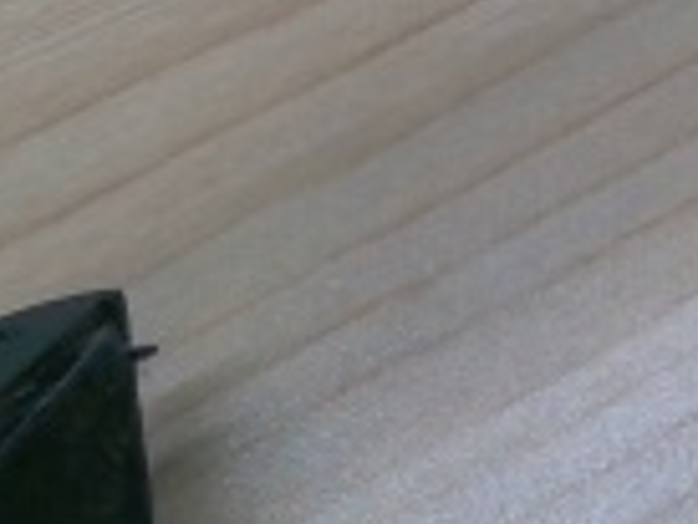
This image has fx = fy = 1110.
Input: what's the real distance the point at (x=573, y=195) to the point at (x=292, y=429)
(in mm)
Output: about 36 millimeters
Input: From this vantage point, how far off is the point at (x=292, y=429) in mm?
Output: about 103 millimeters
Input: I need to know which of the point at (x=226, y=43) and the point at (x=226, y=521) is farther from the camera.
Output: the point at (x=226, y=43)
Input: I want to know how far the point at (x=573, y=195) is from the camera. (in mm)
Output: about 110 millimeters
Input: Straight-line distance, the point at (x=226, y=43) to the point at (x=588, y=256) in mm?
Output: about 47 millimeters
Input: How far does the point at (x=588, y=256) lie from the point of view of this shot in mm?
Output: about 106 millimeters
